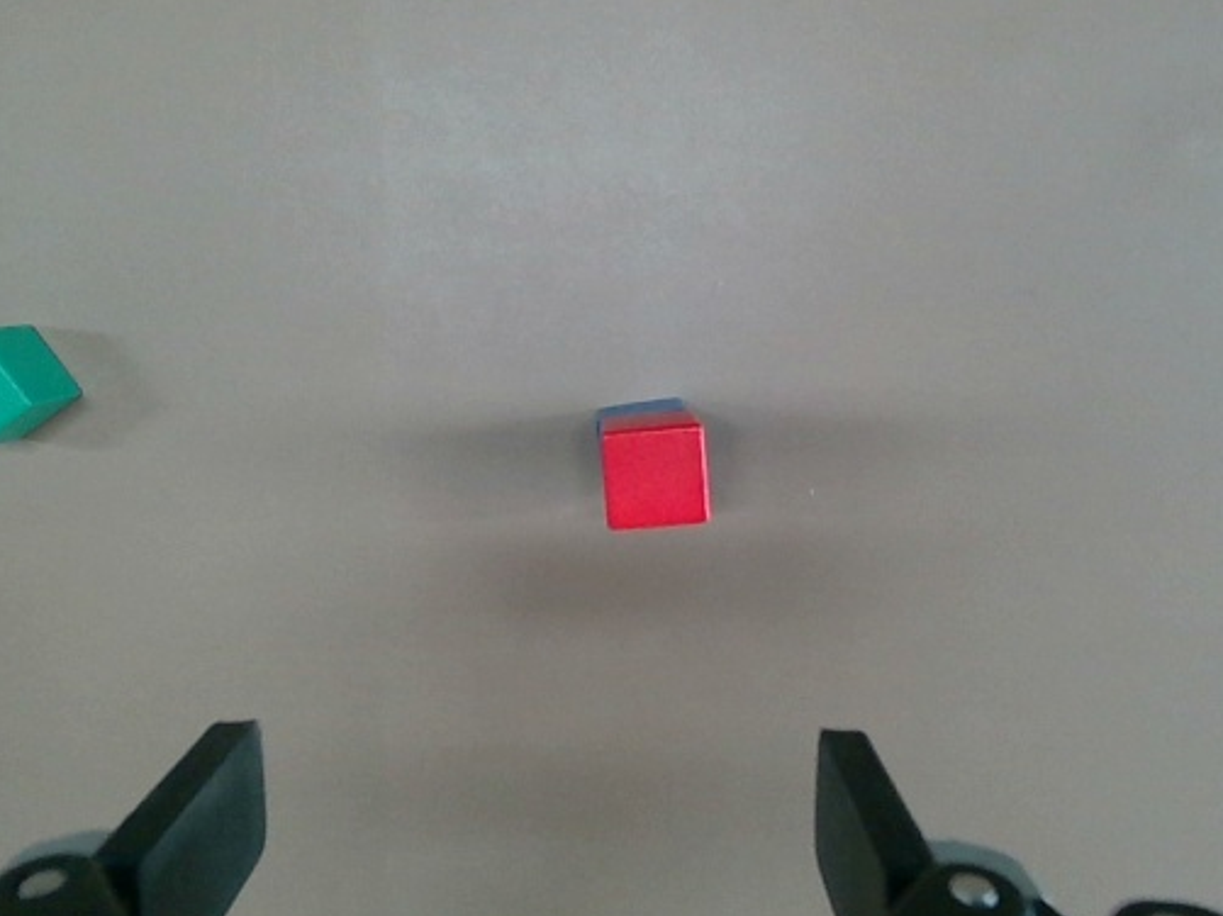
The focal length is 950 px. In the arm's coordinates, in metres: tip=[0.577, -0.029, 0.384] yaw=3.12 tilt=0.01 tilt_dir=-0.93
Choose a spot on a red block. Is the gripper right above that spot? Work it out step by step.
Red block: pixel (654, 473)
Spot straight below the gripper: (587, 434)
Error right in the image ≈ 0.033 m
Error up in the image ≈ -0.005 m
Image right, in the arm's axes = (cos(yaw), sin(yaw)) = (cos(3.12), sin(3.12)) = (-1.000, 0.022)
Image up, in the arm's axes = (-sin(yaw), cos(yaw)) = (-0.022, -1.000)
Move = error right × image right + error up × image up = 0.033 × (-1.000, 0.022) + (-0.005) × (-0.022, -1.000) = (-0.033, 0.006) m
Goal = tip + move = (0.577, -0.029) + (-0.033, 0.006) = (0.544, -0.023) m
Distance to move = √((-0.033)² + 0.006²) = 0.034 m
Lined up (within 0.02 m)? 0.034 ≥ 0.02, so no
